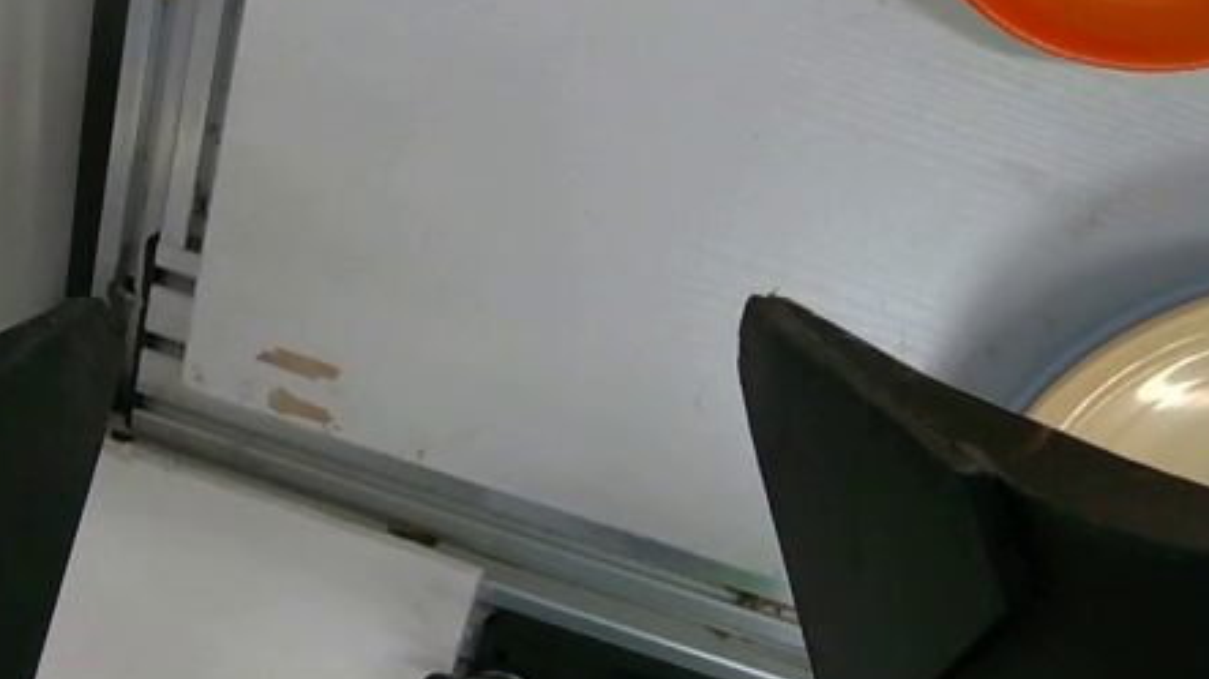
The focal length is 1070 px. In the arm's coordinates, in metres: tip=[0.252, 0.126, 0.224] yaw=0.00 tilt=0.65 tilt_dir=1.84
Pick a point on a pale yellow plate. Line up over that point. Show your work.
Pale yellow plate: at (1207, 394)
Spot straight below the gripper: (574, 83)
Offset right in the image ~ 0.204 m
Offset up in the image ~ -0.095 m
Image right, in the arm's axes = (cos(yaw), sin(yaw)) = (cos(0.00), sin(0.00)) = (1.000, 0.000)
Image up, in the arm's axes = (-sin(yaw), cos(yaw)) = (0.000, 1.000)
Move = offset right * image right + offset up * image up = 0.204 * (1.000, 0.000) + (-0.095) * (0.000, 1.000) = (0.204, -0.095) m
Target = tip + move = (0.252, 0.126) + (0.204, -0.095) = (0.456, 0.031) m
Length of the move = sqrt(0.204**2 + (-0.095)**2) = 0.225 m
Lined up to begin with (within 0.02 m)? 0.225 >= 0.02, so no
